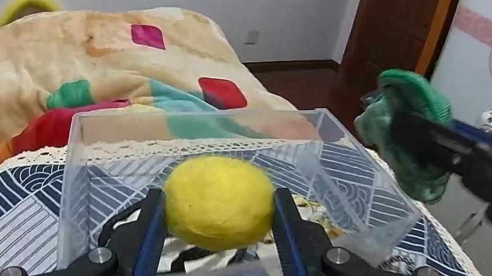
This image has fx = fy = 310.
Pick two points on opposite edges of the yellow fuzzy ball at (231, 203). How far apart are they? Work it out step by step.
True size ≈ 4.0 cm
Endpoints: (165, 203), (272, 203)
Size in pixels = 272 - 165 = 107 px
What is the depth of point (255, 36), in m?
1.92
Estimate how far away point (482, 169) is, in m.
0.09
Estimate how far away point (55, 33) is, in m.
0.63
